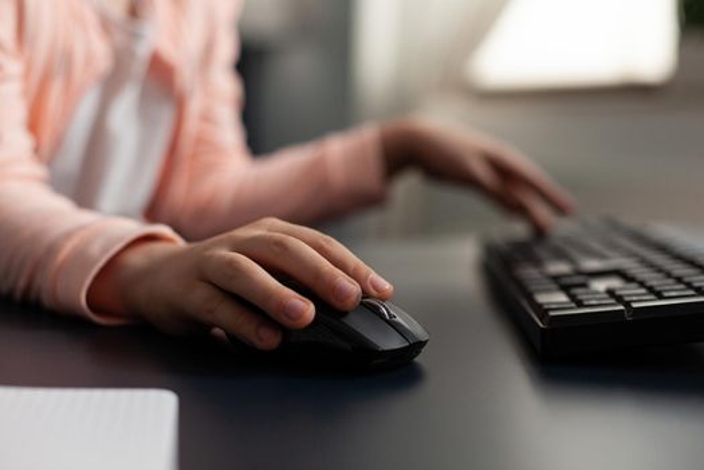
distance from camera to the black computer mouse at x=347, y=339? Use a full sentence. The black computer mouse at x=347, y=339 has a depth from the camera of 55.5 centimeters.
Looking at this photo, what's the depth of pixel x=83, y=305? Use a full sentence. Measured from the camera, pixel x=83, y=305 is 64.2 centimeters away.
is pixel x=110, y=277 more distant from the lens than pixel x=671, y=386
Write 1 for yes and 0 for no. 1
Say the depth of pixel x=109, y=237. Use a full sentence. Seen from the camera, pixel x=109, y=237 lies at a depth of 65.3 centimeters.
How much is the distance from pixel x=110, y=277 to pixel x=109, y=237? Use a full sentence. The straight-line distance between pixel x=110, y=277 and pixel x=109, y=237 is 2.1 centimeters.
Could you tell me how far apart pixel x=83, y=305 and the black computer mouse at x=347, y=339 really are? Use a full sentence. The actual distance between pixel x=83, y=305 and the black computer mouse at x=347, y=339 is close to 15.4 centimeters.
